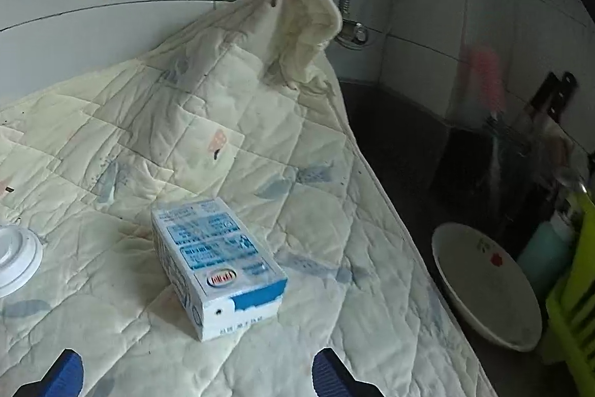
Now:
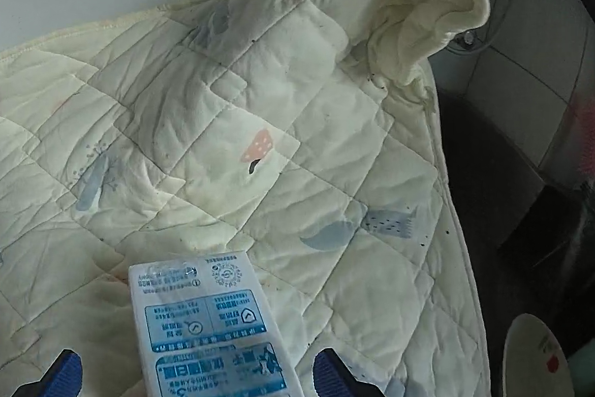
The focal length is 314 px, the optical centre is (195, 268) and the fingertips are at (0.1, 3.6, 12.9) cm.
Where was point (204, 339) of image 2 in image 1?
[205, 236]
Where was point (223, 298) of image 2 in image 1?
[211, 217]
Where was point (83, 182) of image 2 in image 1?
[100, 183]
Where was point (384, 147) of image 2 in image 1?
[303, 128]
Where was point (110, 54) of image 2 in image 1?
[107, 94]
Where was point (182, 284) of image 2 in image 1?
[185, 214]
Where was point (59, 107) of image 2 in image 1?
[73, 135]
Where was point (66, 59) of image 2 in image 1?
[75, 100]
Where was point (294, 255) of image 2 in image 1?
[253, 205]
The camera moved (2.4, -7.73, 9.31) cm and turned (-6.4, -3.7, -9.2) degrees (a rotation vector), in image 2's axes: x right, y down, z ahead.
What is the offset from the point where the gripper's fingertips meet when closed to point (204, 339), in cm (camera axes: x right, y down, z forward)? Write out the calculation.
In image 1: (205, 236)
Lens distortion: small
Without the rotation = (205, 236) rotated by (6.4, 3.7, 9.2) degrees = (234, 204)
Disparity in y = 204 - 339 = -135 px
Pixels from centre = 204 - 268 = -64 px
Depth = (focal length * move down - pixels from centre * move ahead) / disparity = (314 * (-7.73) - (-64) * 9.31) / (-135) = (-2427.22 - (-595.84)) / (-135) = -1831.38 / (-135) = 13.6 cm
Right of the camera = (x - centre x) * depth / focal length = (204 - 195) * 13.6 / 314 = 0.4 cm
Down from the camera = (y - centre y) * depth / focal length = (339 - 268) * 13.6 / 314 = 3.1 cm
Offset = (right, down, depth) - fingertips = (0.4, 3.1, 13.6) - (0.1, 3.6, 12.9) = (0.3, -0.5, 0.7) cm
Between the fingers? maybe
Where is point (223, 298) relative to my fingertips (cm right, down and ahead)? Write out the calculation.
In image 1: (211, 217)
Lens distortion: small
Without the rotation = (211, 217) rotated by (6.4, 3.7, 9.2) degrees = (243, 185)
Disparity in y = 185 - 298 = -113 px
Pixels from centre = 185 - 268 = -83 px
Depth = (focal length * move down - pixels from centre * move ahead) / disparity = (314 * (-7.73) - (-83) * 9.31) / (-113) = (-2427.22 - (-772.73)) / (-113) = -1654.49 / (-113) = 14.6 cm
Right of the camera = (x - centre x) * depth / focal length = (223 - 195) * 14.6 / 314 = 1.3 cm
Down from the camera = (y - centre y) * depth / focal length = (298 - 268) * 14.6 / 314 = 1.4 cm
Offset = (right, down, depth) - fingertips = (1.3, 1.4, 14.6) - (0.1, 3.6, 12.9) = (1.2, -2.2, 1.7) cm
Between the fingers? no
